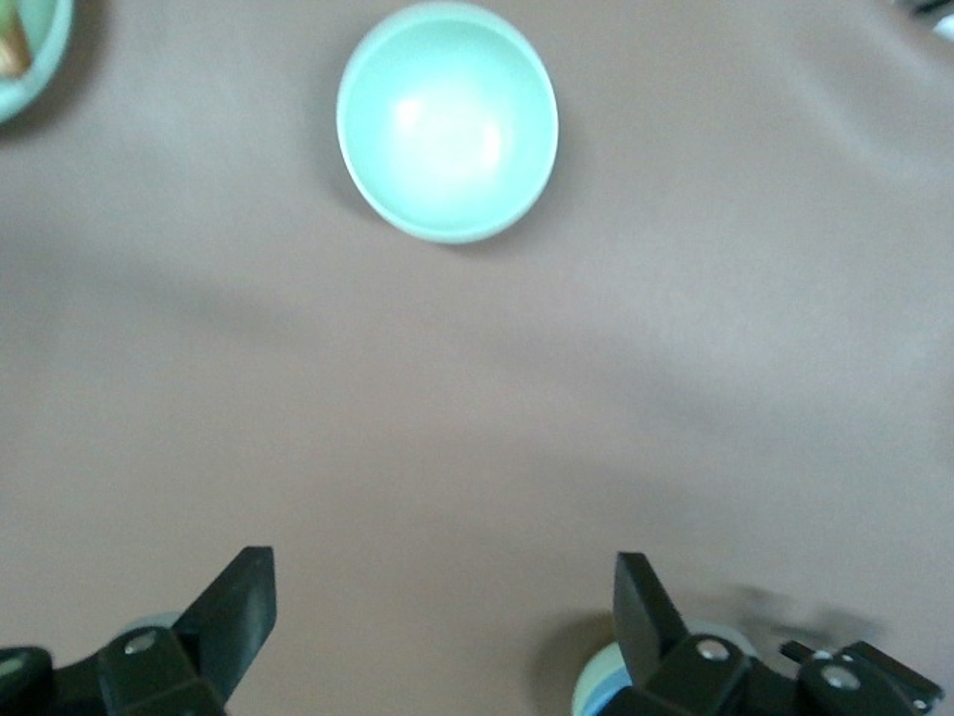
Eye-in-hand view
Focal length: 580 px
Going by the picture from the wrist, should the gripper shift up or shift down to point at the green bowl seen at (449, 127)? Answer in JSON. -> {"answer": "up"}
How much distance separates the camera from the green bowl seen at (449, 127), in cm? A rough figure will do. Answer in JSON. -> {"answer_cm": 40}
